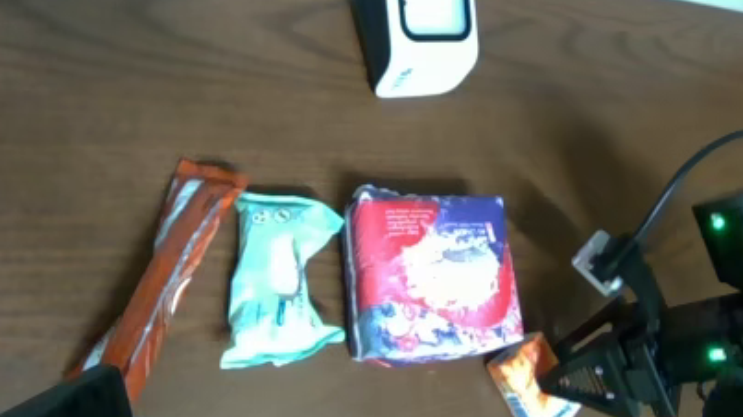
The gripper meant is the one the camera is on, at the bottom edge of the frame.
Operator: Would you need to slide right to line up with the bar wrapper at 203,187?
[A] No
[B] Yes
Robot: [A]
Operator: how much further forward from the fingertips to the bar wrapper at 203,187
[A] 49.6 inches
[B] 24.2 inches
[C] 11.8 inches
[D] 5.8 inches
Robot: [C]
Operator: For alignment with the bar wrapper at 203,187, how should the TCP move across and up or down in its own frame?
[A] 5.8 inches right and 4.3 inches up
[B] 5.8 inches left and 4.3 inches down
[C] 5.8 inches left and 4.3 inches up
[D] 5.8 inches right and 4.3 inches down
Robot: [B]
